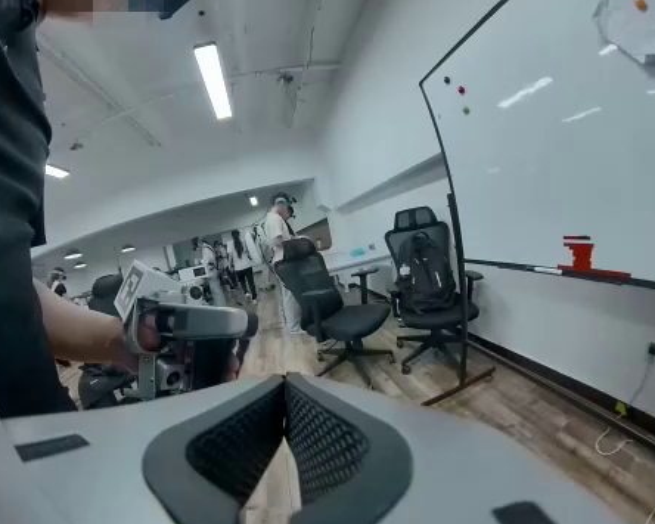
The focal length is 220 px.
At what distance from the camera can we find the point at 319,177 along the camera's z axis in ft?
11.67

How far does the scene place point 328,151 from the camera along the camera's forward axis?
118.37 inches

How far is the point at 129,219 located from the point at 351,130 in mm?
3665

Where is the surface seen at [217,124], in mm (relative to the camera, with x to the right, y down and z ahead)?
(-1623, -2138, 2829)

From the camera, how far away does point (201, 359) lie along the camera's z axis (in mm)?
185

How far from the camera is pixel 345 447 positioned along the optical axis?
0.06 meters

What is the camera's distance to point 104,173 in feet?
8.13

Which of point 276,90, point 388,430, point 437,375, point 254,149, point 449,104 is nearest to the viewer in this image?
point 388,430

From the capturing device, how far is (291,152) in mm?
3520

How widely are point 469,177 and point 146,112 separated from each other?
11.422 ft

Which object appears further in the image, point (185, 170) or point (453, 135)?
point (185, 170)

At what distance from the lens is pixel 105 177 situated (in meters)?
2.50

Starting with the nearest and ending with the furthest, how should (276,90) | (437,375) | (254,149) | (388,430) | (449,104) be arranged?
(388,430) < (449,104) < (437,375) < (276,90) < (254,149)

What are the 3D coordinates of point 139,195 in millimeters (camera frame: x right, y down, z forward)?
(-3054, -1124, 2796)

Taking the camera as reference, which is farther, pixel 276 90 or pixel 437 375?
pixel 276 90

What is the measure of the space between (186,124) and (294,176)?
1.90 metres

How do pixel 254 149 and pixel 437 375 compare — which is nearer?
pixel 437 375

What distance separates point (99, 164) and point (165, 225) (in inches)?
65.34

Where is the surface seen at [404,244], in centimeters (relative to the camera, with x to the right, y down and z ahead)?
(57.5, -13.0, 163.9)

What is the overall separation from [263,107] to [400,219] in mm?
2569

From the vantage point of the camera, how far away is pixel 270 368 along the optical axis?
1.92 metres

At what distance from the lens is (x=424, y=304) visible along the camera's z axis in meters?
1.47

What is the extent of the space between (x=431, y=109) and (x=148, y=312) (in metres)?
1.21
